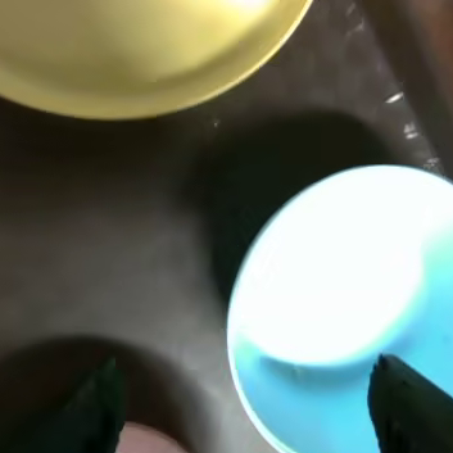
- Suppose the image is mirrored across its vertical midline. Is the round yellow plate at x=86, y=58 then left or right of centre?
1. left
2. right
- 2
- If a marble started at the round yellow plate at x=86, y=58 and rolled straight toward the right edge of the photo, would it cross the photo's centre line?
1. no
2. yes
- 2
